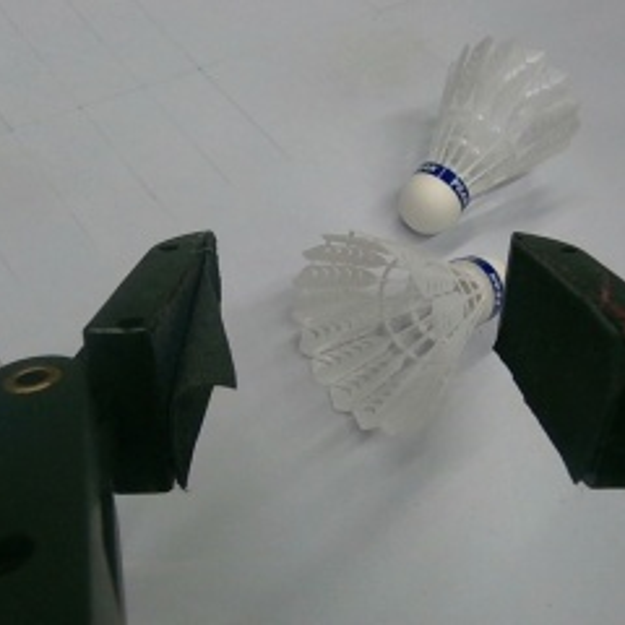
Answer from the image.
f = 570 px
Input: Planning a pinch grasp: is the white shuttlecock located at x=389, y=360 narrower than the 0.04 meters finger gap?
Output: no
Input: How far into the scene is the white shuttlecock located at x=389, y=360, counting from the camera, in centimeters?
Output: 20.2 centimeters
